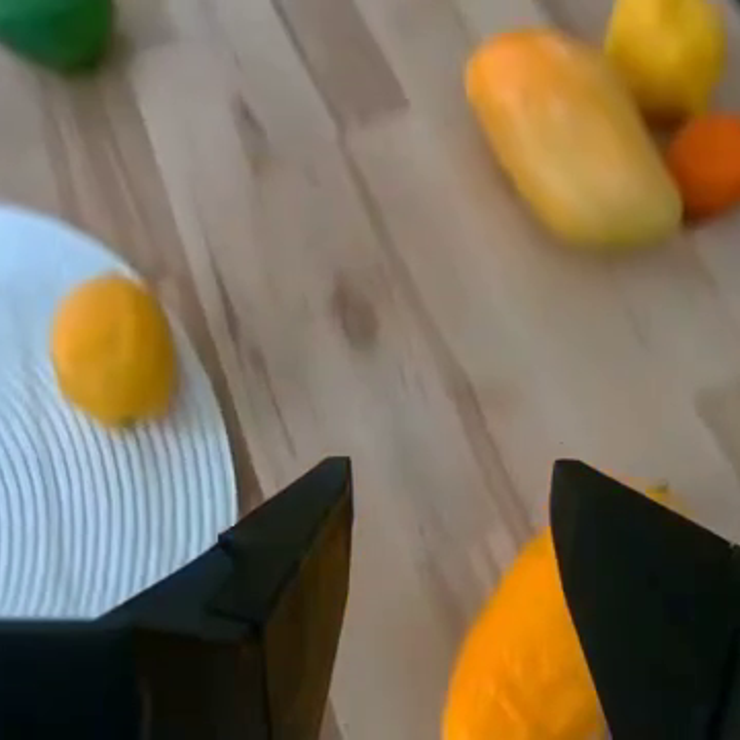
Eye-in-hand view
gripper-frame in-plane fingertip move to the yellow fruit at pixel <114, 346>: 4.9 inches left, 0.9 inches down
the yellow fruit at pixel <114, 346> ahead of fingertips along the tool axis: 6.0 inches
